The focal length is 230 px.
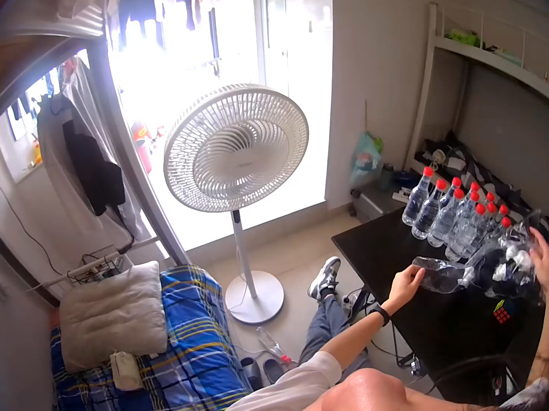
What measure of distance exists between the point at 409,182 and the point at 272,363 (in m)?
1.663

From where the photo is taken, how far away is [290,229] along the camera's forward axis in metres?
1.681

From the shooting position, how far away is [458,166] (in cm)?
138.0

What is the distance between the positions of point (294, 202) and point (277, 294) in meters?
0.683

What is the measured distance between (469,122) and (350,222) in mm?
1737

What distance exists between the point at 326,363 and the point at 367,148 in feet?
4.536

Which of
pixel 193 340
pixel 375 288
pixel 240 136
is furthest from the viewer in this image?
pixel 193 340

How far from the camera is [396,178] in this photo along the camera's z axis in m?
1.618

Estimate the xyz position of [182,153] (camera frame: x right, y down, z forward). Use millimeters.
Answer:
(-201, -115, 464)

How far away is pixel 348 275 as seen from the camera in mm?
1201

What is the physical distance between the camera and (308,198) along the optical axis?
5.528 feet

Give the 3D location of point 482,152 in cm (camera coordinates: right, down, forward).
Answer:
(203.1, -59.5, 151.3)

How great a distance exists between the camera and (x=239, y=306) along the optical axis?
50.13 inches

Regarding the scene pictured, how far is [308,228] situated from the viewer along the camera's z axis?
1.695 m

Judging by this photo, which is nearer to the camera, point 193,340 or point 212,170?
point 212,170

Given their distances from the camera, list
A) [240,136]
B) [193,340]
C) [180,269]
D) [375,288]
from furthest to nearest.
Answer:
[180,269], [193,340], [375,288], [240,136]

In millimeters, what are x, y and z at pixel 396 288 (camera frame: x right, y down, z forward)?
(318, 214, 510)

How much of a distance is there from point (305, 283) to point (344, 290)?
270 mm

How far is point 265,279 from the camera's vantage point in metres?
1.372

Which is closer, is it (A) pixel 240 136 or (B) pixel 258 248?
(A) pixel 240 136

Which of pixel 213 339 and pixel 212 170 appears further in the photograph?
pixel 213 339

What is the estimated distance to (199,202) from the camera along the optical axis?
606mm

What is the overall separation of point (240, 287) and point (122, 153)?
94.5 cm
